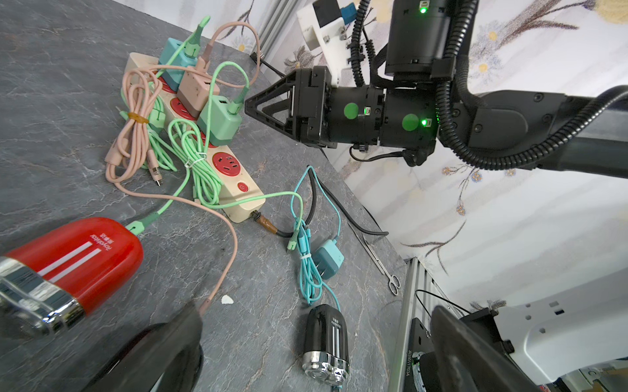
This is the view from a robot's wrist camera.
<question>Tell me: the spot at pixel x=349, y=142 or the spot at pixel x=151, y=62, which is nearer the camera?
1) the spot at pixel x=349, y=142 2) the spot at pixel x=151, y=62</question>
<answer>1</answer>
<question>Compute the norm of the vector from the spot at pixel x=157, y=196 to the spot at pixel x=230, y=106.
1) 26.2cm 2) 12.4cm</question>
<answer>2</answer>
<question>How far off is the spot at pixel x=157, y=196 from whoever took this picture?
1) 38.5cm 2) 14.1cm 3) 23.3cm 4) 63.7cm</question>
<answer>3</answer>
<question>Looking at this photo, what's the depth of the spot at pixel x=230, y=106?
1) 127.2cm 2) 26.7cm 3) 58.3cm</question>
<answer>2</answer>
<question>How far is the spot at pixel x=356, y=105 from me, looking through this camera?
1) 45.3cm 2) 21.6cm</question>
<answer>2</answer>
<question>what depth is the spot at pixel x=197, y=129 at
1) 2.8cm 2) 25.9cm 3) 12.4cm 4) 5.9cm</question>
<answer>2</answer>
<question>How much is the distance from the spot at pixel x=244, y=189 to the spot at pixel x=356, y=105?
1) 31.2cm 2) 16.9cm</question>
<answer>2</answer>
<question>I want to know how far the spot at pixel x=244, y=189 is from the camera.
1) 14.5cm 2) 29.0cm</question>
<answer>2</answer>
